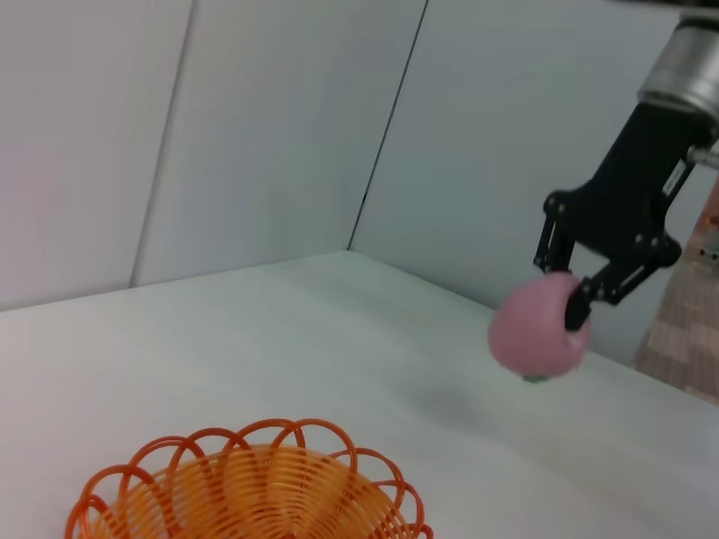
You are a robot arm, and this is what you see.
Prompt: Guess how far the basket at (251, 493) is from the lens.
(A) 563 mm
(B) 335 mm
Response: B

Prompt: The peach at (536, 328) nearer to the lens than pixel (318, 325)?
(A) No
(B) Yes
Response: B

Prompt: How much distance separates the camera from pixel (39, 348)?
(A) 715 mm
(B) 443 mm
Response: B

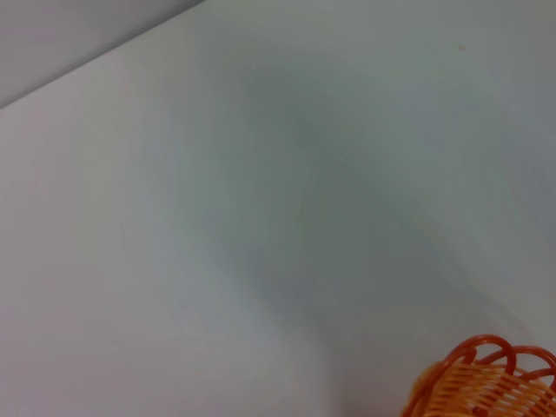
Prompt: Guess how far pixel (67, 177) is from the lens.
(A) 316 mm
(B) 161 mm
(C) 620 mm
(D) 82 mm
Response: A

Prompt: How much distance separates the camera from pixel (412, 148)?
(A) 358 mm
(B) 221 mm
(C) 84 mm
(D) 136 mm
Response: A

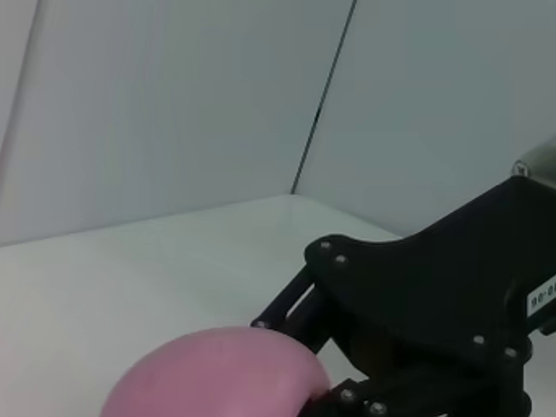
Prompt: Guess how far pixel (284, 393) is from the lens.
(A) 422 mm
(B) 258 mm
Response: B

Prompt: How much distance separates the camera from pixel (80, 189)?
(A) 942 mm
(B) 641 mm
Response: B

